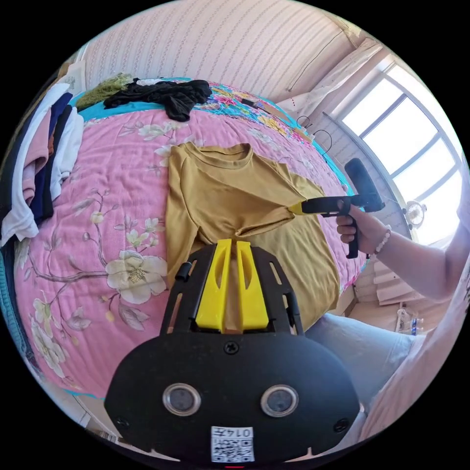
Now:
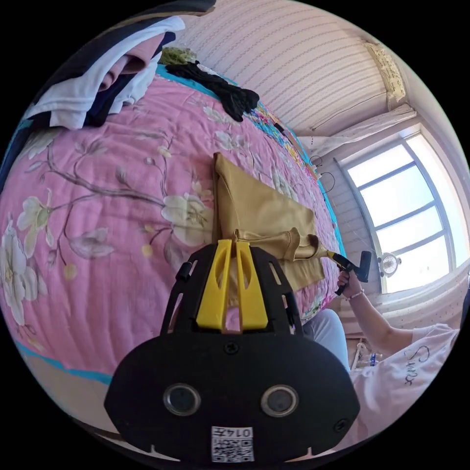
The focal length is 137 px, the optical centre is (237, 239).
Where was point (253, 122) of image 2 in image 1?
[210, 111]
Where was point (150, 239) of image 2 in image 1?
[108, 306]
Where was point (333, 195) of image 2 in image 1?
[334, 152]
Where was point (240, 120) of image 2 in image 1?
[187, 118]
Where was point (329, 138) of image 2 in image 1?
[310, 93]
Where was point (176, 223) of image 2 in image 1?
[120, 287]
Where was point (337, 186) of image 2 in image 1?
[336, 141]
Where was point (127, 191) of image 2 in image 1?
[80, 273]
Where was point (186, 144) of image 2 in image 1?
[118, 191]
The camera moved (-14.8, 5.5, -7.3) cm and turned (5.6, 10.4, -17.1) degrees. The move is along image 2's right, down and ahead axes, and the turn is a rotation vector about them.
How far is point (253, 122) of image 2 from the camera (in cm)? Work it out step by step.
Match in image 1: (210, 111)
Lens distortion: too large to triangulate
Depth: about 68.6 cm
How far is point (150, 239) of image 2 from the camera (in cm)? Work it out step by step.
Match in image 1: (108, 306)
Lens distortion: too large to triangulate
Depth: about 17.4 cm
